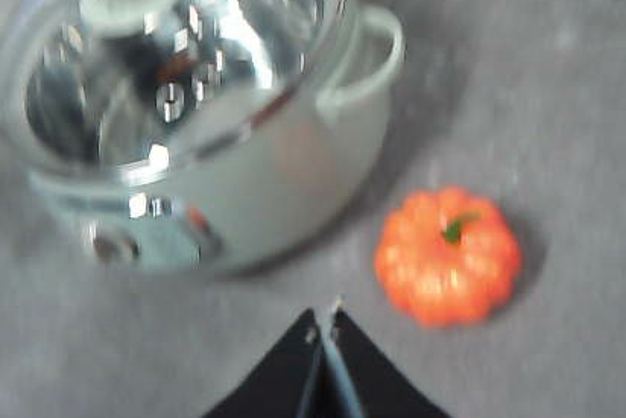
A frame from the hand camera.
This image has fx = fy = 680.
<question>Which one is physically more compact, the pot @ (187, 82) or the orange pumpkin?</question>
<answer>the orange pumpkin</answer>
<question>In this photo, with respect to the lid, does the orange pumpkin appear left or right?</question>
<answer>right</answer>
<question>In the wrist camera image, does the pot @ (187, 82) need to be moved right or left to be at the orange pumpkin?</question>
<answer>right</answer>
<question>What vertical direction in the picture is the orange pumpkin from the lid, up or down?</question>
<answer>down</answer>
